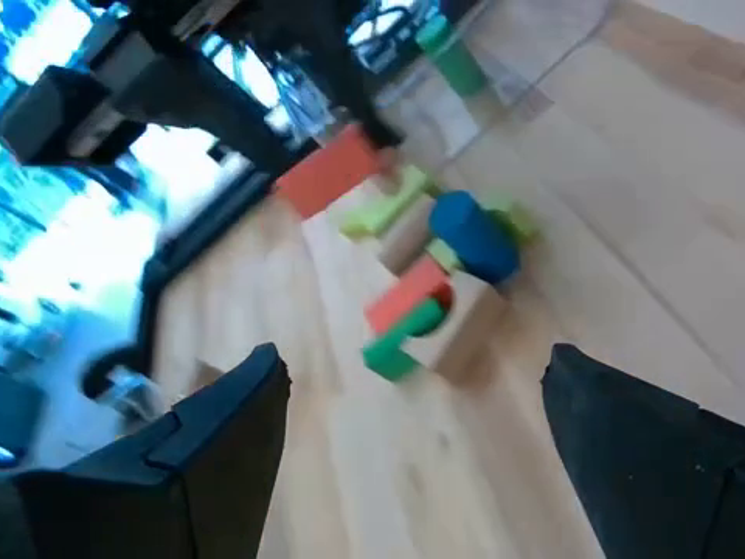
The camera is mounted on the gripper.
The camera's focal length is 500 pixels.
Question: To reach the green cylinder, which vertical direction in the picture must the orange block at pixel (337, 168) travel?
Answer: up

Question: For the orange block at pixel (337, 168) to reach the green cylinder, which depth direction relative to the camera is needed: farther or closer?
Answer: farther

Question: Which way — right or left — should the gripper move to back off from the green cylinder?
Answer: left

